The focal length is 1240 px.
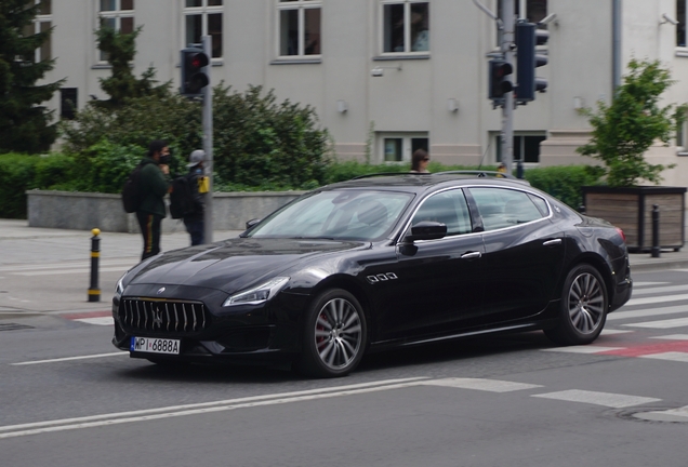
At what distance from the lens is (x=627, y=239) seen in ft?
71.6

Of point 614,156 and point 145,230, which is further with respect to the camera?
point 614,156

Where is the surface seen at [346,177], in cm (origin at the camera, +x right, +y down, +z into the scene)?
(6, -132, 2939)

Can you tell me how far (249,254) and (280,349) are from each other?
2.74 ft

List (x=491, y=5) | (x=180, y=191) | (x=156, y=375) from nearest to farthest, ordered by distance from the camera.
(x=156, y=375), (x=180, y=191), (x=491, y=5)

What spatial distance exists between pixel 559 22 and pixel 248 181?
10.5m

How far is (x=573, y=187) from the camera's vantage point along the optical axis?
2897 centimetres

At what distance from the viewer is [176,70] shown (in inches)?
1566

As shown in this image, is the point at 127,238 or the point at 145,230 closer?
the point at 145,230

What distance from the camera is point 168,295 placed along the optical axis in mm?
8711

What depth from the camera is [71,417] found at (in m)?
7.59

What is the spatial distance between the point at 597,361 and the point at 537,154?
24564 millimetres

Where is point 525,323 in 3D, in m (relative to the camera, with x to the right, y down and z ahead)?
(1.52, 0.76, 10.39)

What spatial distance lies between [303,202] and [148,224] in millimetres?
6185

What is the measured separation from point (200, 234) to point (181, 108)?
11.4 m

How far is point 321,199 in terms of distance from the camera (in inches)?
407

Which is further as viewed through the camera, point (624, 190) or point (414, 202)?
point (624, 190)

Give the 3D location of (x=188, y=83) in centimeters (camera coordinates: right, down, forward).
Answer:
(-193, -187, 1545)

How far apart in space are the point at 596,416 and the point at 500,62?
40.5ft

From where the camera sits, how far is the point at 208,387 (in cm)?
866

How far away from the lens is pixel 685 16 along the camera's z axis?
34250mm

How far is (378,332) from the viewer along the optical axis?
9.23 metres

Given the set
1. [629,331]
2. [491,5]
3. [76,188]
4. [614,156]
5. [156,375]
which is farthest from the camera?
[491,5]
